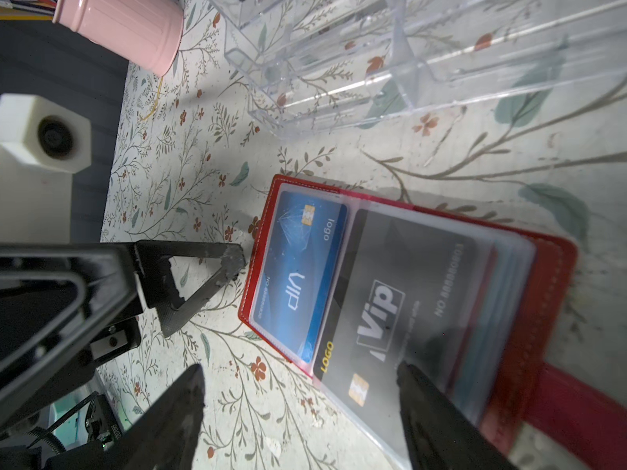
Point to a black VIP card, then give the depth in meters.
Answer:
(388, 300), 0.117 meters

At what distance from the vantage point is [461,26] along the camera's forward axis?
0.407 ft

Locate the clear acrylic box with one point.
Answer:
[428,61]

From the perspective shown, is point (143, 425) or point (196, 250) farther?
point (196, 250)

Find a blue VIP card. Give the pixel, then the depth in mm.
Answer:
(298, 276), 150 mm

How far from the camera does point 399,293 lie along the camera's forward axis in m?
0.115

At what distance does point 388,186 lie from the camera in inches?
5.51

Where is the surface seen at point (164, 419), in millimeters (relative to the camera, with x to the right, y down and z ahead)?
(-37, 43, 65)

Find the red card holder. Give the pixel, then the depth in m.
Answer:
(551, 293), 0.093 m

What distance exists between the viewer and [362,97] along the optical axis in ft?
0.504

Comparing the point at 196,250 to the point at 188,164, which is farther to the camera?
the point at 188,164

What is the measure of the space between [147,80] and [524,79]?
485 millimetres

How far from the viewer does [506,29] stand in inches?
4.44

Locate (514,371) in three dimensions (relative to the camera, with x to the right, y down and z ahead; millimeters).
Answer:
(70, 45, 95)

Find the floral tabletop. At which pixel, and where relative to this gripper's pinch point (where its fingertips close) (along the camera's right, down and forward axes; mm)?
[184, 170], offset (-143, -117, 196)

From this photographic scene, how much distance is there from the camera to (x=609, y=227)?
0.091 metres

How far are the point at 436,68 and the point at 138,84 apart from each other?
491mm

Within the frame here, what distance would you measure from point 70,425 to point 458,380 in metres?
0.609

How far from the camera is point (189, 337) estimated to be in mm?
251

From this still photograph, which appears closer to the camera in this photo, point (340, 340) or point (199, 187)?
point (340, 340)

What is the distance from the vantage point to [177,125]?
31.5cm

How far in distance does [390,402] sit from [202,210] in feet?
0.726
